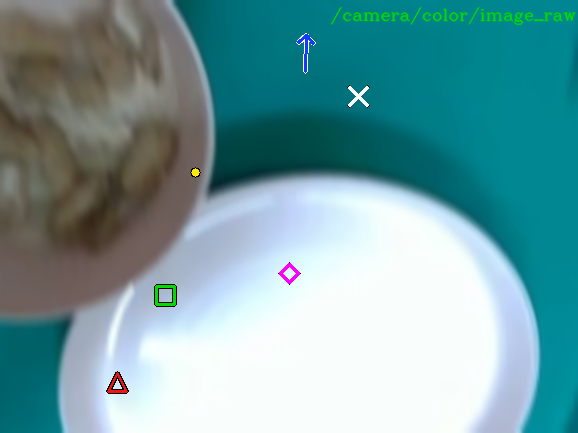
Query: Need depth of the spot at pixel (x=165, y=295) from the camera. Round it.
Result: Roughly 27 cm
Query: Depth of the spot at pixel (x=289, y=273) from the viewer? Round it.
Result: Roughly 27 cm
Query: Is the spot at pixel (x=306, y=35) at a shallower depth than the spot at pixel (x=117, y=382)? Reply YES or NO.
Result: YES
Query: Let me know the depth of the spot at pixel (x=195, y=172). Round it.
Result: Roughly 21 cm
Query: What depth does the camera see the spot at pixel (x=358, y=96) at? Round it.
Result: Roughly 25 cm
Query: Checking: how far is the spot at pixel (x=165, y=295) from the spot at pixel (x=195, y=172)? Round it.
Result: Roughly 7 cm
